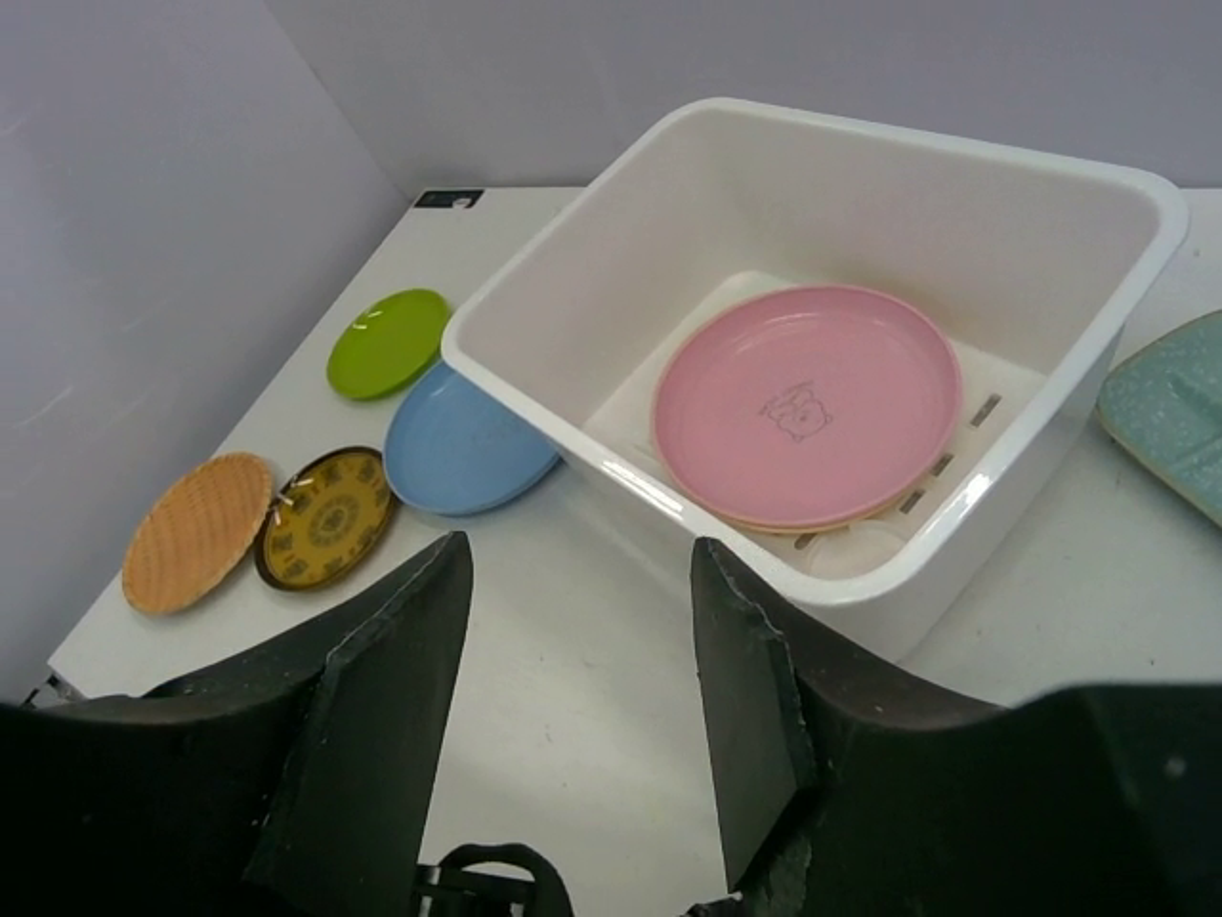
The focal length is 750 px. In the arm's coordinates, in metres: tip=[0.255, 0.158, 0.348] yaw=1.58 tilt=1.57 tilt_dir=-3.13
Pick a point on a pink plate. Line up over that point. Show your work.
Pink plate: pixel (808, 405)
Spot straight below the gripper: (834, 871)
Error right in the image ≈ 0.039 m (as if seen from straight overhead; perspective puts the point's pixel left of the landing spot)
Error up in the image ≈ 0.272 m
Image right, in the arm's axes = (cos(yaw), sin(yaw)) = (cos(1.58), sin(1.58)) = (-0.009, 1.000)
Image up, in the arm's axes = (-sin(yaw), cos(yaw)) = (-1.000, -0.009)
Move = error right × image right + error up × image up = 0.039 × (-0.009, 1.000) + 0.272 × (-1.000, -0.009) = (-0.272, 0.037) m
Target = tip + move = (0.255, 0.158) + (-0.272, 0.037) = (-0.017, 0.195) m
Distance to move = √((-0.272)² + 0.037²) = 0.275 m
Lined up before moving (within 0.02 m)? 0.275 ≥ 0.02, so no
